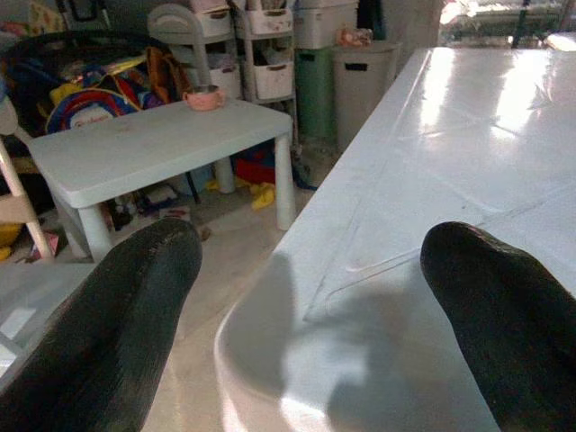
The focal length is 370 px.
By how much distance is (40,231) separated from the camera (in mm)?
995

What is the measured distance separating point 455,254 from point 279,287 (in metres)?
0.077

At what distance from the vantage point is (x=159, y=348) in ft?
0.250

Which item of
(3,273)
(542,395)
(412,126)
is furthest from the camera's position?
(3,273)

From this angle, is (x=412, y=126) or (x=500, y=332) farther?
(x=412, y=126)

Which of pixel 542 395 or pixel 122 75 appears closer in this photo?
pixel 542 395

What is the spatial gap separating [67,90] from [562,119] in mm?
1326

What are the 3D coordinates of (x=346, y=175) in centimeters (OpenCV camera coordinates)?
(3.7, -2.5, 23.7)

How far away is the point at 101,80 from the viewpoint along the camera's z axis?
1.251 meters

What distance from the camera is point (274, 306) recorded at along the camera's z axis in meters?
0.139

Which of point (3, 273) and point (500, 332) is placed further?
point (3, 273)

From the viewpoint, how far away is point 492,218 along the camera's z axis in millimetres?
190

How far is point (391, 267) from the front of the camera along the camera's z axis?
15.7 centimetres

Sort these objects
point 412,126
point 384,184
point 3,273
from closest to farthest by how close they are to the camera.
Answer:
point 384,184
point 412,126
point 3,273

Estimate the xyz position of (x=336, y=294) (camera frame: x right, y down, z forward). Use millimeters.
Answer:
(18, 31, 144)

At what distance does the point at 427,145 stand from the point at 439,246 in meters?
0.211

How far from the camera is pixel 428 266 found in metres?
0.102

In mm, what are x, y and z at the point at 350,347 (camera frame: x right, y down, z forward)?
(21, 45, 123)

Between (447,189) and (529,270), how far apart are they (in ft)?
0.517

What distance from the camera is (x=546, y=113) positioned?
36.6cm

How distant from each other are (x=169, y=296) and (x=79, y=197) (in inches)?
33.88

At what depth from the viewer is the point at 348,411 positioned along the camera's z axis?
0.103 m
